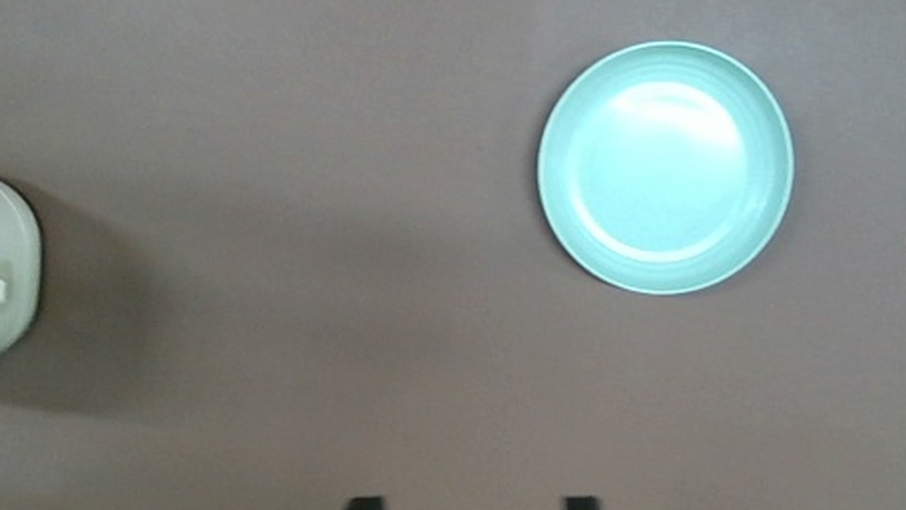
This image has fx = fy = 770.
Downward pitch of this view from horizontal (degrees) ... 78
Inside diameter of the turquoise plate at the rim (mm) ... 182
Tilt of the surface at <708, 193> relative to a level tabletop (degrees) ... 2
